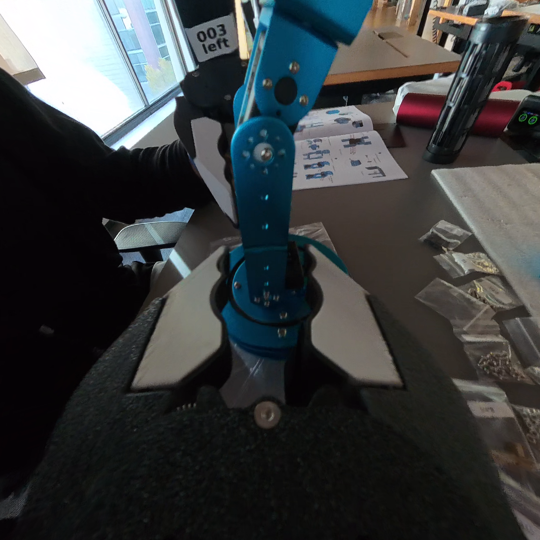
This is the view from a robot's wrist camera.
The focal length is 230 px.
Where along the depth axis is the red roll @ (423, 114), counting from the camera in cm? 49.4
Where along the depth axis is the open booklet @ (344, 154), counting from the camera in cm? 48.1
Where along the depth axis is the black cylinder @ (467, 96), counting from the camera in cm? 34.7
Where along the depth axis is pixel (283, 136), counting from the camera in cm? 8.9
